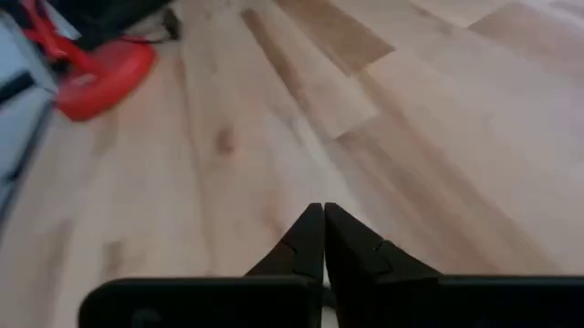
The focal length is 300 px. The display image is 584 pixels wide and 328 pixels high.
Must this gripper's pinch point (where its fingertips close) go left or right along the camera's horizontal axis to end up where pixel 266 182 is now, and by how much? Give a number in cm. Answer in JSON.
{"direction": "left", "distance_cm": 3.1}

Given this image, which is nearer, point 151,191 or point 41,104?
point 151,191

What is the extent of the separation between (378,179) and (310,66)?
0.430 ft

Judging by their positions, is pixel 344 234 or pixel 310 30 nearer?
pixel 344 234

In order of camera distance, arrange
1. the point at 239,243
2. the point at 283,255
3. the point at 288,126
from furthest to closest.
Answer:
the point at 288,126
the point at 239,243
the point at 283,255

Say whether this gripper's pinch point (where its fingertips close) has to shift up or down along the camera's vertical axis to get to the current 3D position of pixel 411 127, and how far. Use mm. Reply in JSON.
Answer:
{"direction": "up", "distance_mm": 41}

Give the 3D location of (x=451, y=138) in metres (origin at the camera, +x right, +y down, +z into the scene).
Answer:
(0.085, -0.014, 0.164)

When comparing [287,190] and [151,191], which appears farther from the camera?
[151,191]

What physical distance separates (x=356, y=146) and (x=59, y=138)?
0.380m

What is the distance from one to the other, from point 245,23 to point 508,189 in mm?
330

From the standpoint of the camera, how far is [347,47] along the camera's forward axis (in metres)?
0.249

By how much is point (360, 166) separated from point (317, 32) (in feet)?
0.551

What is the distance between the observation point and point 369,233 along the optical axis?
0.257ft

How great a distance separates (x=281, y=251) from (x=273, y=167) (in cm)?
13.5

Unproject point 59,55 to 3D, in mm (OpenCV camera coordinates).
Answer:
(-288, -132, 354)

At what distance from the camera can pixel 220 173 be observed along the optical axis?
0.217 meters

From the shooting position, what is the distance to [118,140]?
305mm

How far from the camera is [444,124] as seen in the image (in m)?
0.170

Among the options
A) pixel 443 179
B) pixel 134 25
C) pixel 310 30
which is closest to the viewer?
pixel 443 179

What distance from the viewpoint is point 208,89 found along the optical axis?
0.296 metres

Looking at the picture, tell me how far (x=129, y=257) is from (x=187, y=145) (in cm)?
9.8

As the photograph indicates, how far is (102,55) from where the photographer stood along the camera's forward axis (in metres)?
0.404

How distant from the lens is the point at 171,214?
211 mm

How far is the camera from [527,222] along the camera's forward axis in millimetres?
126

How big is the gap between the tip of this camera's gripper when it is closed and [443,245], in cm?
6.3

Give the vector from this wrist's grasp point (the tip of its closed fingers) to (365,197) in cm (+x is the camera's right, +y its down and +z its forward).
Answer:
(2.6, 0.0, 5.3)

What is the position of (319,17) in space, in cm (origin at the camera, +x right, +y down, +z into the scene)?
(2.1, -14.7, 29.7)
